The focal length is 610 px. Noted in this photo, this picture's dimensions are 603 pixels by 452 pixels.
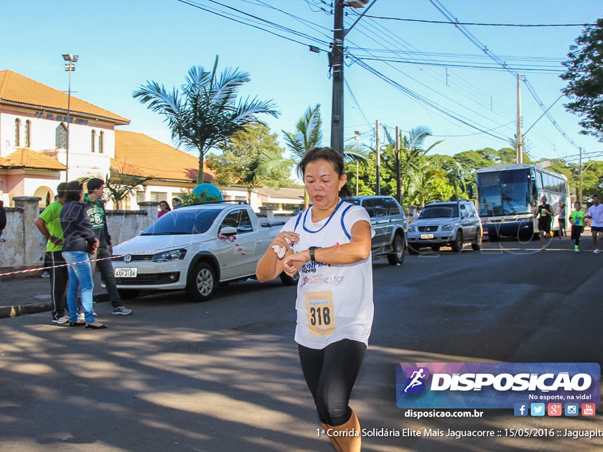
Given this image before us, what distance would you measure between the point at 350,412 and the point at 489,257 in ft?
54.5

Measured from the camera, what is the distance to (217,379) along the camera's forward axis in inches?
220

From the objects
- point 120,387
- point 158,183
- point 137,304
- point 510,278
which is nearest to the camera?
point 120,387

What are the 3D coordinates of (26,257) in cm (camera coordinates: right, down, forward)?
(-650, 75, 1433)

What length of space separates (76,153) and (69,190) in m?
31.7

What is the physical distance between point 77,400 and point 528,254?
17.3 m

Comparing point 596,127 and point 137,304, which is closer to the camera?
point 137,304

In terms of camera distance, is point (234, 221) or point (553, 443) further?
point (234, 221)

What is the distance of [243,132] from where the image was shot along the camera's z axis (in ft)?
66.3

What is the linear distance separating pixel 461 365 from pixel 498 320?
4141 millimetres

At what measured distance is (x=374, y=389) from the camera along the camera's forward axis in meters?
5.24

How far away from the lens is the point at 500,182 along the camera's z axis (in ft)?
97.3

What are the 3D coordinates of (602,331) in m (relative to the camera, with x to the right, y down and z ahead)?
(3.68, 1.28, 7.51)

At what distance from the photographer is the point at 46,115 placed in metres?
36.6

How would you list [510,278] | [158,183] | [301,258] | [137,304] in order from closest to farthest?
[301,258]
[137,304]
[510,278]
[158,183]

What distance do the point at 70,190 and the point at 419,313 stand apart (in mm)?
5173

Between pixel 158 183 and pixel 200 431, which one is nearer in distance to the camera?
pixel 200 431

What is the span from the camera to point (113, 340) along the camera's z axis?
740 centimetres

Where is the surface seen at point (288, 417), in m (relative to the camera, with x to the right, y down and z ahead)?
(-0.10, 1.43, 4.57)

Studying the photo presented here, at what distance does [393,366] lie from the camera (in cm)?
596

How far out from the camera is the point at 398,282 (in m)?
12.7

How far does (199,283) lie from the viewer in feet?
34.3

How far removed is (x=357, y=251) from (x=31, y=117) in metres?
37.5
